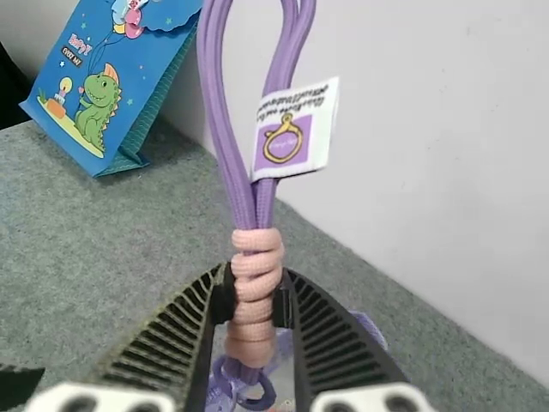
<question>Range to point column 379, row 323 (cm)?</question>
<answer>Estimated at 44.1 cm.</answer>
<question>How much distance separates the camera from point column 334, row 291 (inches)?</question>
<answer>That's 18.1 in.</answer>
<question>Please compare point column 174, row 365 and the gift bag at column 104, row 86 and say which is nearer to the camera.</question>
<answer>Point column 174, row 365 is nearer.</answer>
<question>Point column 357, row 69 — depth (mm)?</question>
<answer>Roughly 394 mm.</answer>
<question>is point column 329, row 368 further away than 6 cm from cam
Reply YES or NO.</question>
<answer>YES</answer>
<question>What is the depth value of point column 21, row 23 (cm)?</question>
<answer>I'd say 77.2 cm.</answer>
